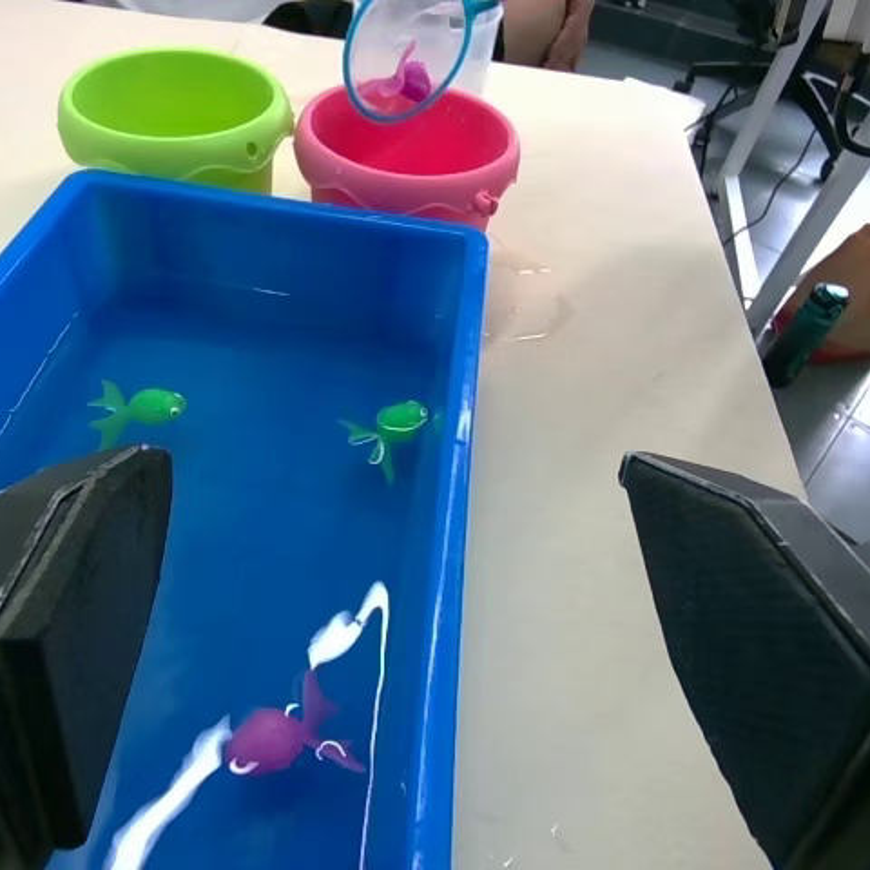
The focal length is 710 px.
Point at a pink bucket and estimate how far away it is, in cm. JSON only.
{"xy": [403, 176], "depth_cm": 33.3}
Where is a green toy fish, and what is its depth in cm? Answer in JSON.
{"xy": [399, 421], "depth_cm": 30.0}
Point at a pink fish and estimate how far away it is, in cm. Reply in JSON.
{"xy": [265, 744], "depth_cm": 20.4}
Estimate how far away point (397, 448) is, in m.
0.300
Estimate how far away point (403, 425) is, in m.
0.298
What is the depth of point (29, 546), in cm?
6.4
